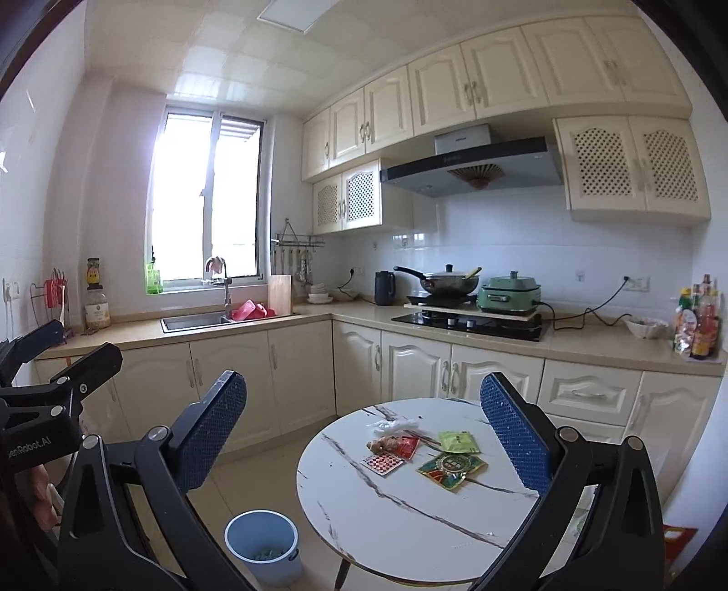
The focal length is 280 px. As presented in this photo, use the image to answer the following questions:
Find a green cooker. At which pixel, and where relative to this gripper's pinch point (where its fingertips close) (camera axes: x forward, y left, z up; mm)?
(510, 291), offset (885, -597, 42)

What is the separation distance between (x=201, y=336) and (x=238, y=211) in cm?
113.7

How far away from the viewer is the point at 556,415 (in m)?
0.79

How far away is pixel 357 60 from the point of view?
1.32 m

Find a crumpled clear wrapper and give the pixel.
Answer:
(391, 425)

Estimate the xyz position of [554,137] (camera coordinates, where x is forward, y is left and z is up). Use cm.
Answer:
(101.8, -98.8, 79.1)

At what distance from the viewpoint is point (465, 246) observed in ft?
5.32

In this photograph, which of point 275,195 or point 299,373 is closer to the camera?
point 299,373

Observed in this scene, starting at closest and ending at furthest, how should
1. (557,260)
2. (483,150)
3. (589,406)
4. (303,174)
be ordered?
1. (589,406)
2. (483,150)
3. (557,260)
4. (303,174)

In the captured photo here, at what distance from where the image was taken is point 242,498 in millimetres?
992

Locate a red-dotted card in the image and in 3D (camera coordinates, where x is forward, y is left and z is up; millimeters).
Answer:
(383,464), at (468, -45, -330)

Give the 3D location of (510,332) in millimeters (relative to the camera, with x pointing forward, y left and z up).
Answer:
(1075, -642, -167)

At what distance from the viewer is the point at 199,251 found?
1.72 meters

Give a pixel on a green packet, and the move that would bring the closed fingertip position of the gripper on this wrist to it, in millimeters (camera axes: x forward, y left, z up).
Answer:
(458, 441), offset (381, -207, -278)

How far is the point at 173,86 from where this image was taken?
122.9cm

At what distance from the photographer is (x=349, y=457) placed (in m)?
0.49

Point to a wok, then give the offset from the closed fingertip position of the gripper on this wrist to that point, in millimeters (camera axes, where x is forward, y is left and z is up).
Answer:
(448, 280), offset (1172, -421, 97)

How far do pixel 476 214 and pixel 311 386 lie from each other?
1.43m

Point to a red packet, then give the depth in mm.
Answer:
[405,447], 517 mm

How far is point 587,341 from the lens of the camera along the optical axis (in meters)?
0.84

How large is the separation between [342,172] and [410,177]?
2.480 feet

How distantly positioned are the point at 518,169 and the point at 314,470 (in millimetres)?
1352

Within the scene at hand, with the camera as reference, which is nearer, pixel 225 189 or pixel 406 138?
pixel 406 138
